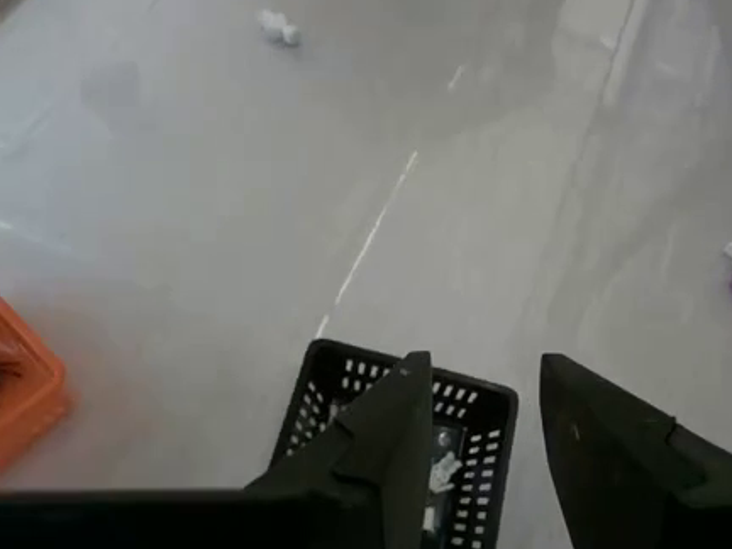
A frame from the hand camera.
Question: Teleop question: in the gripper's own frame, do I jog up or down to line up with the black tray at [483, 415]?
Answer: down

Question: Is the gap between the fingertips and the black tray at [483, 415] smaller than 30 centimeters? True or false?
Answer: true

